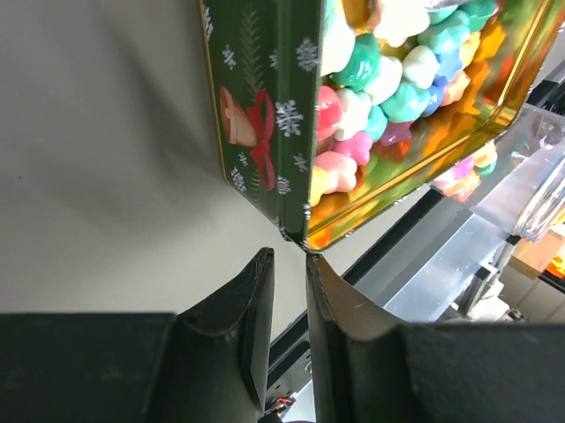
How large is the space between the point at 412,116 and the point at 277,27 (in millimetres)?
121

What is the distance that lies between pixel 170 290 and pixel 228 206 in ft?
0.169

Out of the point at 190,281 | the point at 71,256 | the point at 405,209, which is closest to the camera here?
the point at 71,256

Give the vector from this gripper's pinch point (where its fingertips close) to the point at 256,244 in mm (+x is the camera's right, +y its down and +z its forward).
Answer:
(-18, -1, 47)

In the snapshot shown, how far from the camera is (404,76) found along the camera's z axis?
164 millimetres

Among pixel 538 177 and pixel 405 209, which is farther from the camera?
pixel 405 209

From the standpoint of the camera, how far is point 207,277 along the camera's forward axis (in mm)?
184

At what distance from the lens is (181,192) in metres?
0.142

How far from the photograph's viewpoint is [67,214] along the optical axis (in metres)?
0.116

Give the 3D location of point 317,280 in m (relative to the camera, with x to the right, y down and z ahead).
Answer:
(0.009, 0.021, 0.104)

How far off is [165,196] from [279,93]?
0.076 m

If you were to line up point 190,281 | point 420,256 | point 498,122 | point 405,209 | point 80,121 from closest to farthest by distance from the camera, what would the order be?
point 80,121
point 190,281
point 498,122
point 405,209
point 420,256

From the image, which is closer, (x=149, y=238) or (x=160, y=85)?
(x=160, y=85)

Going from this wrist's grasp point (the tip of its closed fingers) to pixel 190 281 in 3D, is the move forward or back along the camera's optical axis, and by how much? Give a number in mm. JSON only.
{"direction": "forward", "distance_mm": 28}

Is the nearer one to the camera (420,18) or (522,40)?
(420,18)

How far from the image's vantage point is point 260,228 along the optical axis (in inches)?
7.52

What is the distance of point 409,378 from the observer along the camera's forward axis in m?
0.030

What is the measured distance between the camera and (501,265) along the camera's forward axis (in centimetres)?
91.8

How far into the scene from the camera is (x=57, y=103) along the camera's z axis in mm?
97

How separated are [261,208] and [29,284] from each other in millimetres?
87

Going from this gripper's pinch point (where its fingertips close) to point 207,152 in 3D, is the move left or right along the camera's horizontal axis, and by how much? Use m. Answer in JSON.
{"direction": "left", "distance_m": 0.033}

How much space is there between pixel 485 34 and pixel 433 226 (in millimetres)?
233

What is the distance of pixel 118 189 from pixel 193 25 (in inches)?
2.42

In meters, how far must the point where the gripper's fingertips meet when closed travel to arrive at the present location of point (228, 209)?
0.039

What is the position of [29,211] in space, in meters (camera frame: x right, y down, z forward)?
(-0.081, 0.000, 0.108)

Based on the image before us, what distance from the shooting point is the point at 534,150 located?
23.3 centimetres

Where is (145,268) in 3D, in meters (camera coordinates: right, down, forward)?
(-0.063, 0.025, 0.152)
